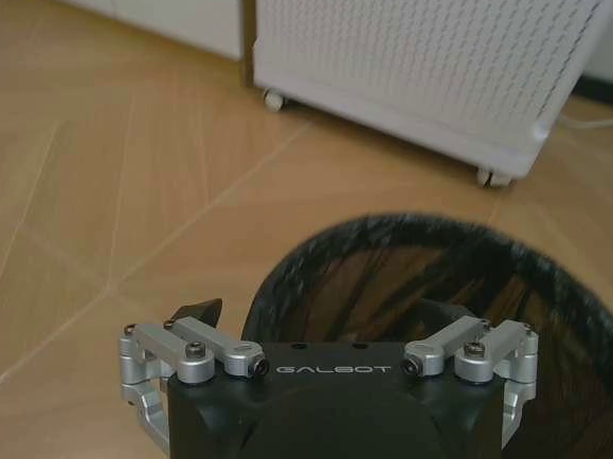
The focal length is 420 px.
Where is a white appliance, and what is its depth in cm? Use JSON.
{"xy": [456, 52], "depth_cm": 62.2}
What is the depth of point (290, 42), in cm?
77.7
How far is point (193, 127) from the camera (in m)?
0.846
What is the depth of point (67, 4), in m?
1.298
